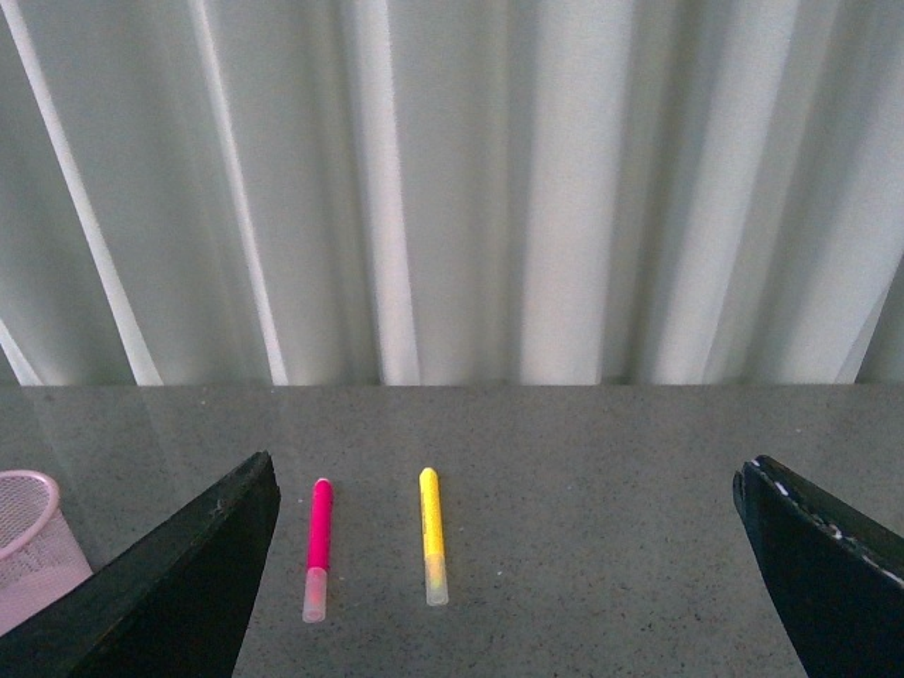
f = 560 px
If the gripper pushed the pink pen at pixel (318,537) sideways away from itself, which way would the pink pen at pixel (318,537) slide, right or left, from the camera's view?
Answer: left
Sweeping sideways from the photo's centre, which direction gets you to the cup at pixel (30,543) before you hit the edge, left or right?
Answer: left
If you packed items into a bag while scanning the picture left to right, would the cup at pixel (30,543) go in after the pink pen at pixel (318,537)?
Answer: no
